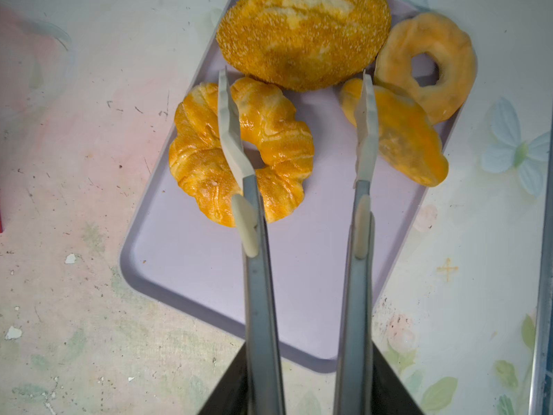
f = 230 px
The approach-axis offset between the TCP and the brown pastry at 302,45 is 0.181 m.
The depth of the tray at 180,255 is 0.253 m.
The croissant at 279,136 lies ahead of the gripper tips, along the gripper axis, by 0.165 m.
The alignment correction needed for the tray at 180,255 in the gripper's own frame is 0.132 m left and 0.061 m down.
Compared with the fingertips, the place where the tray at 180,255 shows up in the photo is higher.
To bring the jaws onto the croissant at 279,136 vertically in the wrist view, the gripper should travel 0.053 m up.
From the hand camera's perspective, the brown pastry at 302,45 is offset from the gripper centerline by 0.121 m up.
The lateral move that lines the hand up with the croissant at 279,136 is 0.021 m left.
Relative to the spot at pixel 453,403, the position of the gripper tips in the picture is higher.
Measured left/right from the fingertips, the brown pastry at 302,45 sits 0.001 m right.
